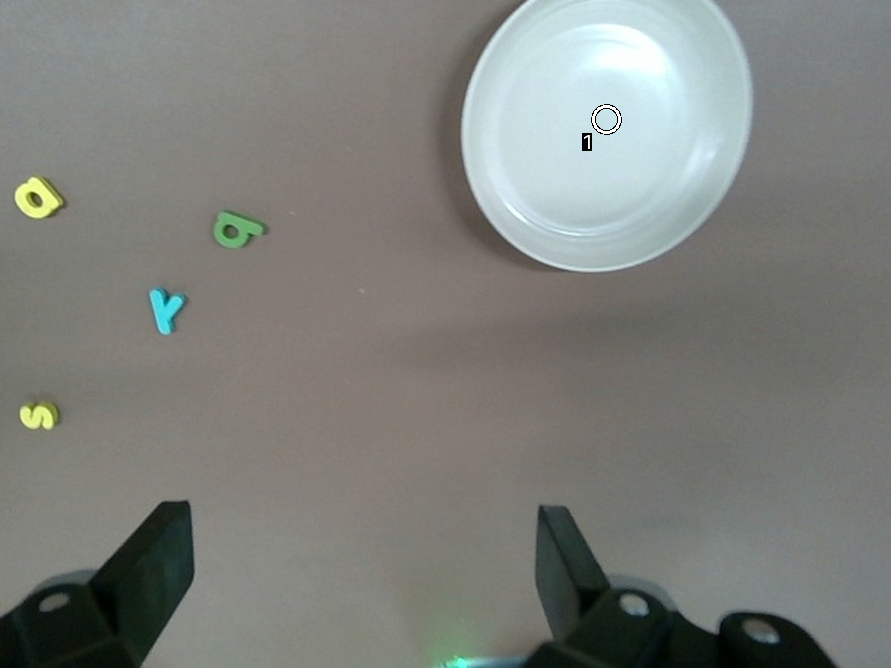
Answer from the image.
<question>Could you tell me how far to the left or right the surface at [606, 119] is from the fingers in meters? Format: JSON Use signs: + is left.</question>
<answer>{"left_m": -0.152}</answer>
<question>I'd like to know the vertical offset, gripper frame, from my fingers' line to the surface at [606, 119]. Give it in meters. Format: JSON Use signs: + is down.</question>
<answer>{"down_m": -0.160}</answer>
